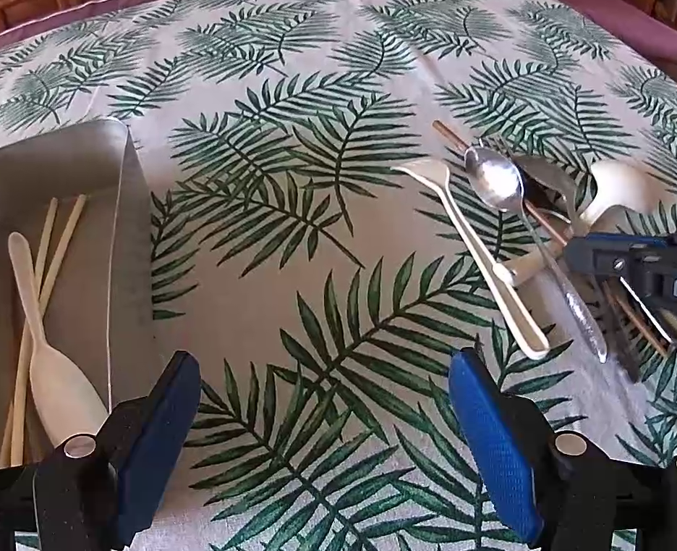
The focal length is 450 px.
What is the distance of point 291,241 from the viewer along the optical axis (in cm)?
23.6

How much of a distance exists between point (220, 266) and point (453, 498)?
0.16 meters

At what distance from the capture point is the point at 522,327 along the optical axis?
0.20 meters

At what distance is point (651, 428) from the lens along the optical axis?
0.17 metres

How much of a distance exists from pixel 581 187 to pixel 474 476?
0.683ft

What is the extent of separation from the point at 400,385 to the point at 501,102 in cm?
25.7

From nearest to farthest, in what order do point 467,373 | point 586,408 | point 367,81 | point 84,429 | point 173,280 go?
point 467,373, point 84,429, point 586,408, point 173,280, point 367,81

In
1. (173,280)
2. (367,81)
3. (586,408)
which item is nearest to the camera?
(586,408)

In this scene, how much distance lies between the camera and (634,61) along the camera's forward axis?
425 millimetres

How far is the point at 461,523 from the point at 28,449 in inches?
7.44

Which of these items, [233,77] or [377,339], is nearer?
[377,339]

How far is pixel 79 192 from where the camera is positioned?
24.9cm

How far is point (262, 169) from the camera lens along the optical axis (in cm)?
27.2

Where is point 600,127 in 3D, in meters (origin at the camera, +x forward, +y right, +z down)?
(0.317, 0.226, -0.121)

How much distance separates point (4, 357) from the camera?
18.3cm

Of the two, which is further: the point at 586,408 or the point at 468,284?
the point at 468,284

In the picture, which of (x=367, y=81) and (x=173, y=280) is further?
(x=367, y=81)

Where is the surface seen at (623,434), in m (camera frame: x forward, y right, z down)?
(0.167, 0.133, 0.076)

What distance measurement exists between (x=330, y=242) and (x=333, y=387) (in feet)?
0.27

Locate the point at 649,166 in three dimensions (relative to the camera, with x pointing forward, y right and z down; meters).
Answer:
(0.288, 0.253, -0.083)

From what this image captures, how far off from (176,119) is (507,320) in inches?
10.67

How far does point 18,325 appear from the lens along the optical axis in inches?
7.69

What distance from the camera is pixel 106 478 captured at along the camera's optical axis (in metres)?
0.07
